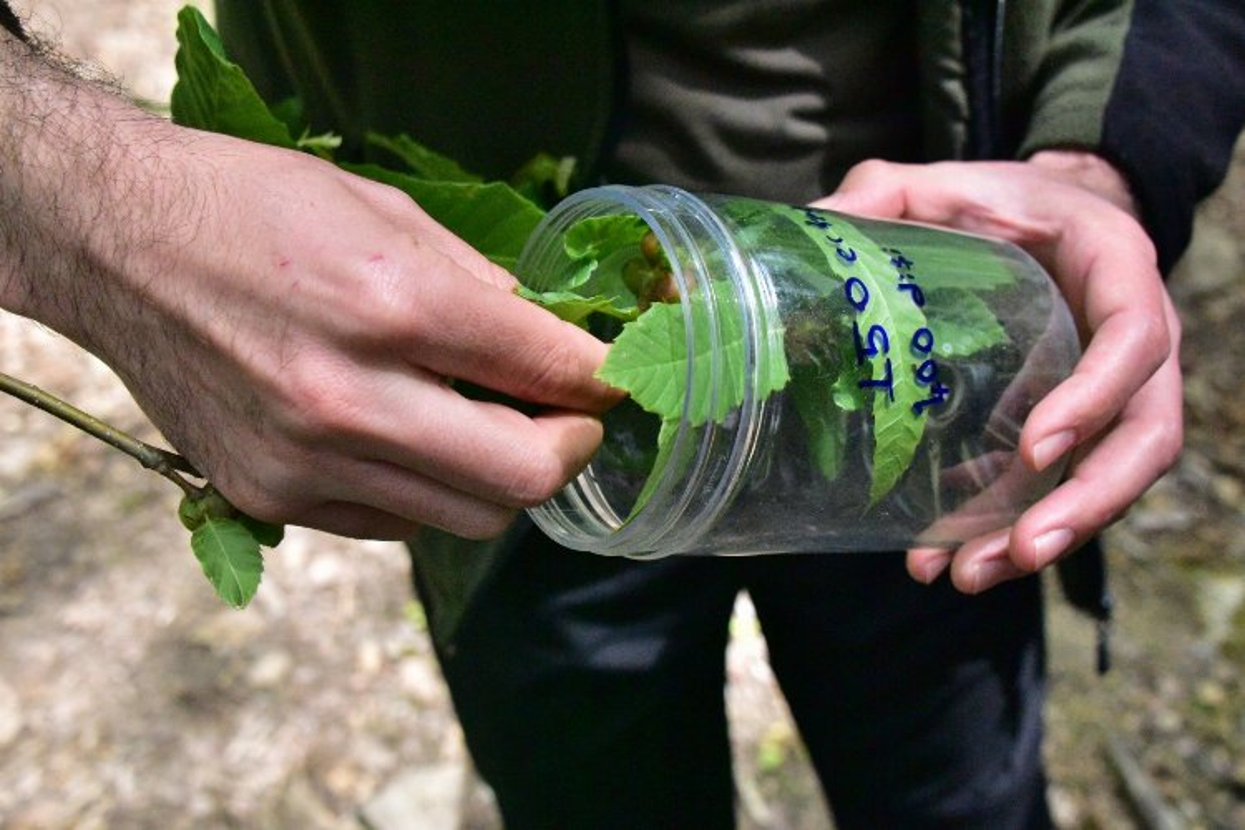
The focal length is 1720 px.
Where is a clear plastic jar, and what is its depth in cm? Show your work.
Position in the image: (810, 380)
Endpoints: (522, 281), (1069, 371)
Apparent size = sqrt((1069 - 522)**2 + (371 - 281)**2) = 554 px
Physical size ~ 14.8 cm
Depth = focal length * physical size / apparent size = 1720 * 14.8 / 554 = 45.9 cm
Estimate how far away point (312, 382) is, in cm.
37.9
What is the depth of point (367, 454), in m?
0.391
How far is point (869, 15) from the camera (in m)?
0.528
